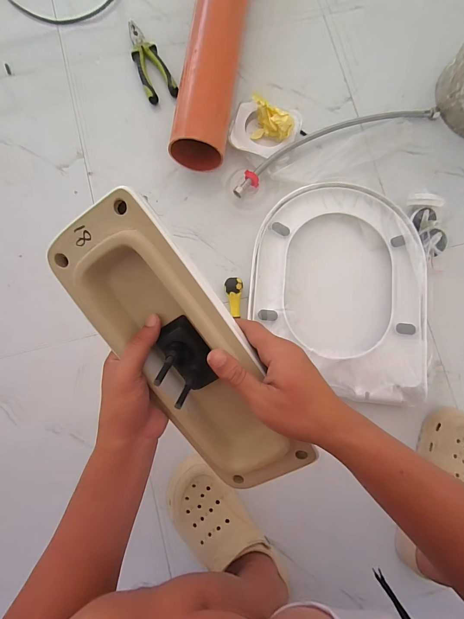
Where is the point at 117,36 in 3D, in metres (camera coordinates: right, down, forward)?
(-0.235, -0.563, 0.631)

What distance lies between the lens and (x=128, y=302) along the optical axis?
314 millimetres

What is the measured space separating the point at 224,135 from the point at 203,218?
0.507 feet

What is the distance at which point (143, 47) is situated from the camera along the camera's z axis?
0.62 metres

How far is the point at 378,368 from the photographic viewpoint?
0.55m

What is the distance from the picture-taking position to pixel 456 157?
0.63 meters

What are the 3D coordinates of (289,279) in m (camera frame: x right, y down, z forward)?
(0.107, -0.057, 0.570)

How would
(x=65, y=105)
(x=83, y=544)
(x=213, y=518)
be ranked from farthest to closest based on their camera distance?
(x=65, y=105)
(x=213, y=518)
(x=83, y=544)

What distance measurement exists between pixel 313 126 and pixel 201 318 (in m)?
0.56

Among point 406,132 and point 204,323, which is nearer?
point 204,323

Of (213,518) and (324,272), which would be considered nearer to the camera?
(213,518)

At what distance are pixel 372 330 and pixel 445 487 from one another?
1.112 feet

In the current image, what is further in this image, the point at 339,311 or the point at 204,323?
the point at 339,311

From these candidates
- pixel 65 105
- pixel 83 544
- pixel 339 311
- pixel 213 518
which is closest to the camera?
pixel 83 544

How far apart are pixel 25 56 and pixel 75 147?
214 mm

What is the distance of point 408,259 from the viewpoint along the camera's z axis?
581 mm

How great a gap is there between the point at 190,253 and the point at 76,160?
293 mm

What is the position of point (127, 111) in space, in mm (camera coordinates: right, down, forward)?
(-214, -404, 626)

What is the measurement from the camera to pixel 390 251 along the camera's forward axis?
58.2 centimetres

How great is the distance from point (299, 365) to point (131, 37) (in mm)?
743

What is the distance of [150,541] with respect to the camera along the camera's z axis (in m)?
0.53

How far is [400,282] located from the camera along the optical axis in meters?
0.56

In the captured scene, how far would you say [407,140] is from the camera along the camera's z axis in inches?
24.47
